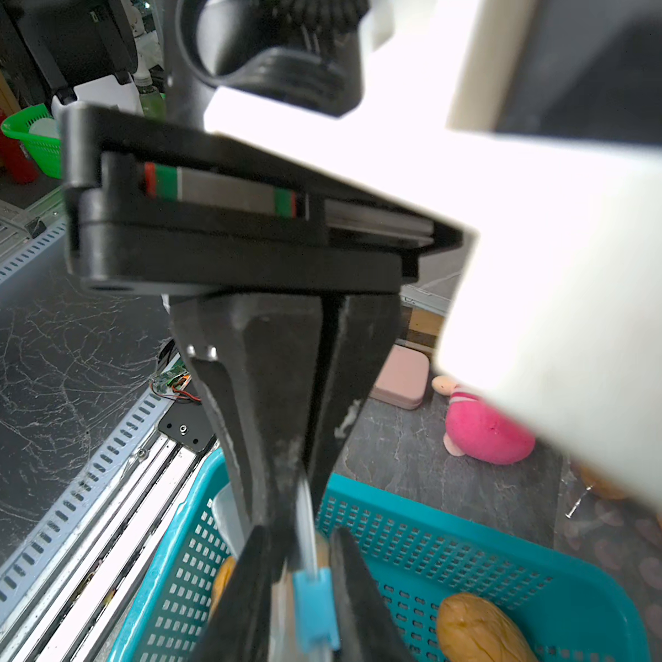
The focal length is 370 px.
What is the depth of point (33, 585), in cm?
36.8
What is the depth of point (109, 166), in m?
0.062
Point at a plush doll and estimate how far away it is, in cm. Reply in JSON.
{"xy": [484, 435], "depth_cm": 40.1}
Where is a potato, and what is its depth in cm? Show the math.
Pixel: (480, 635)
Edge pixels: (437, 627), (517, 627)
Apparent span = 517 - 437 = 80 px
True span ≈ 6.6 cm
Distance from the camera = focal length × true span / apparent span = 370 × 6.6 / 80 = 30.5 cm
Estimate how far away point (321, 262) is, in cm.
8.1
